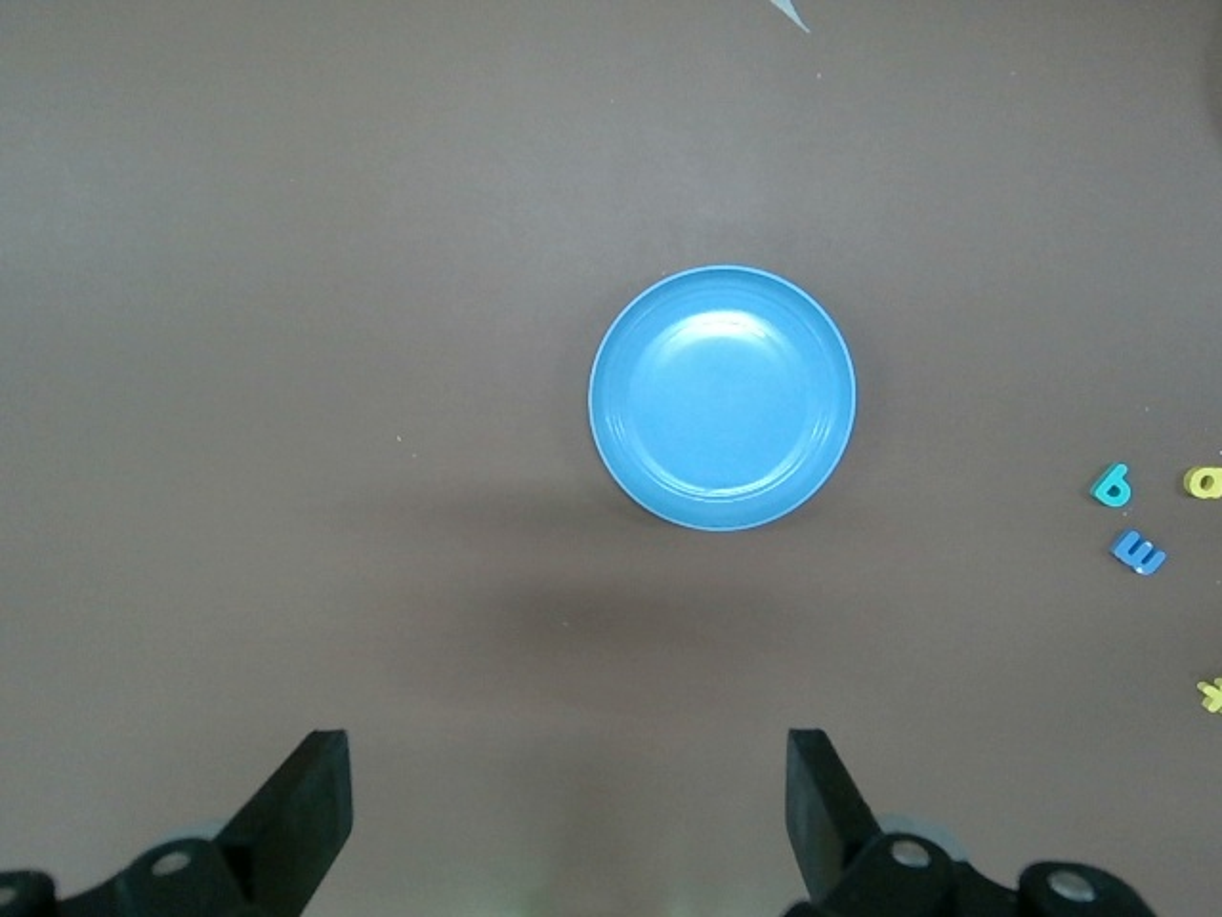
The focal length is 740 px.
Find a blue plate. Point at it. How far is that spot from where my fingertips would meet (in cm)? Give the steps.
Where the fingertips would meet: pixel (570, 746), depth ≈ 16.4 cm
Blue plate: pixel (722, 386), depth ≈ 56.5 cm
Ahead = object depth - fingertip depth = 56.5 - 16.4 = 40.1 cm
Right of the fingertips ≈ 9.1 cm
Down from the fingertips ≈ -12.3 cm
Distance = √(ahead² + right² + down²) = √(40.1² + 9.1² + (-12.3)²) = 42.9 cm
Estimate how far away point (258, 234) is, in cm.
56.2
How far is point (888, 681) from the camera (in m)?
0.61
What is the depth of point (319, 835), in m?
0.14
